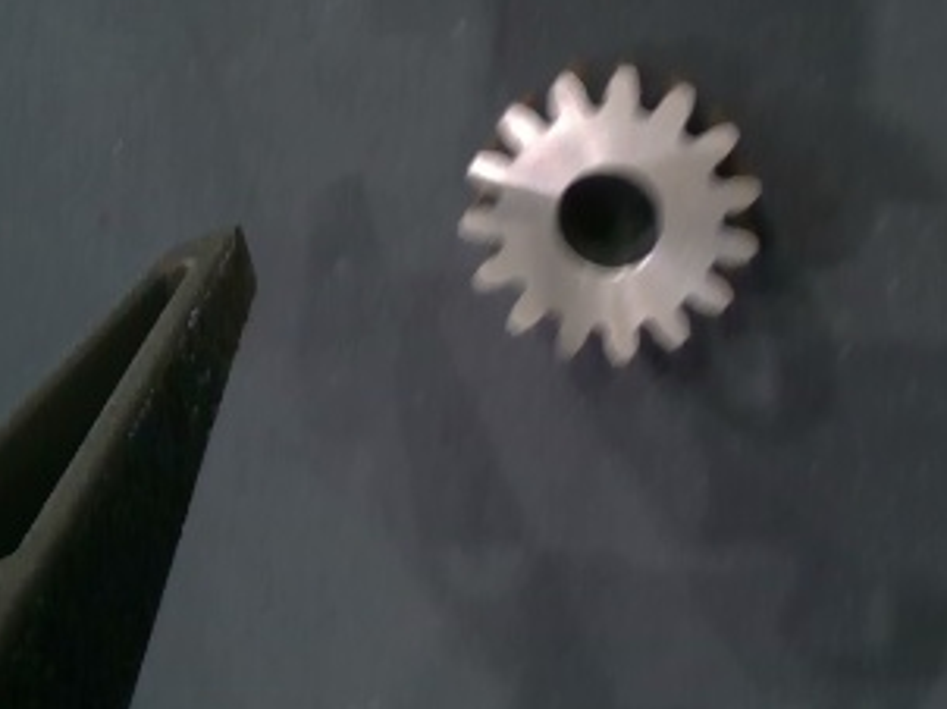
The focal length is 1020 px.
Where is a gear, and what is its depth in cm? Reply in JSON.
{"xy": [619, 249], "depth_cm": 15.5}
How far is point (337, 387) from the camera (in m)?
0.181
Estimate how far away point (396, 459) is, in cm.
18.5
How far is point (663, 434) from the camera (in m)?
0.179
